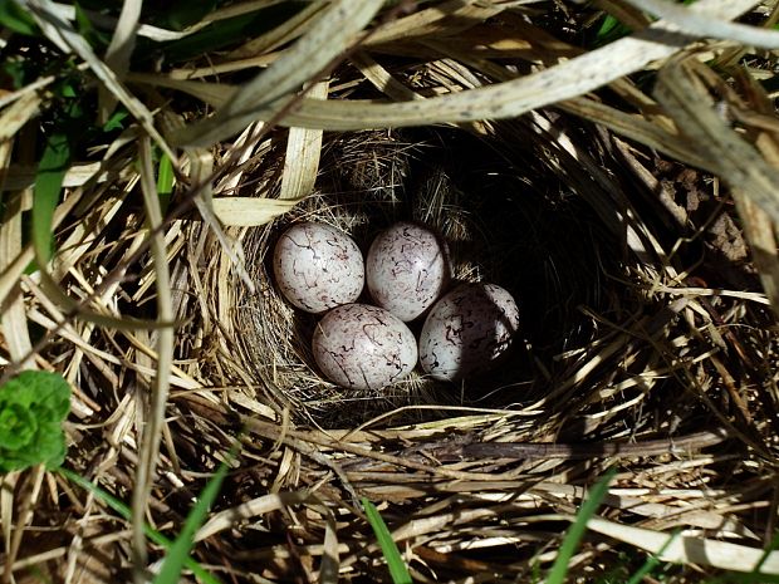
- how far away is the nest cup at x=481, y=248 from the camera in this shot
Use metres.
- 0.257m.
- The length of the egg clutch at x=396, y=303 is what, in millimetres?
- 54mm.
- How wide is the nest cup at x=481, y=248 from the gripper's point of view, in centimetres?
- 6.3cm.
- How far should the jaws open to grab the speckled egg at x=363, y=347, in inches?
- 0.7in.
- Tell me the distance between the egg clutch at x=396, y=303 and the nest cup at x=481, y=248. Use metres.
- 0.024m.
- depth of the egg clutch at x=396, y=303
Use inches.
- 9.9in.
